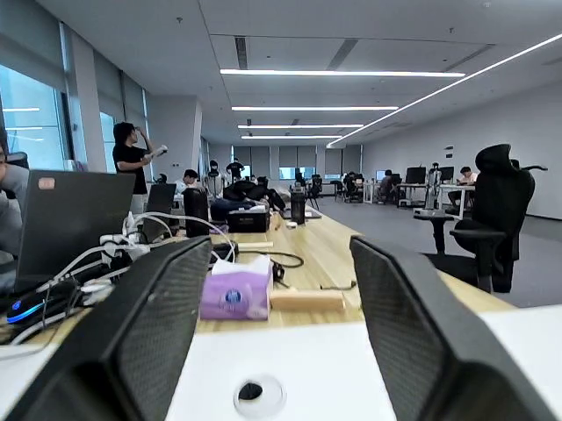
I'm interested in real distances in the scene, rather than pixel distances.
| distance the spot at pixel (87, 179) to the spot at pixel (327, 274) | 60.7cm |
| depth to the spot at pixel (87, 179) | 61.0cm |
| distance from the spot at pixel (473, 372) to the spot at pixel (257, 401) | 29.0cm |
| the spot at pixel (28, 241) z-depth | 50.5cm |
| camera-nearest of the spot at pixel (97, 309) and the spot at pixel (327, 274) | the spot at pixel (97, 309) |
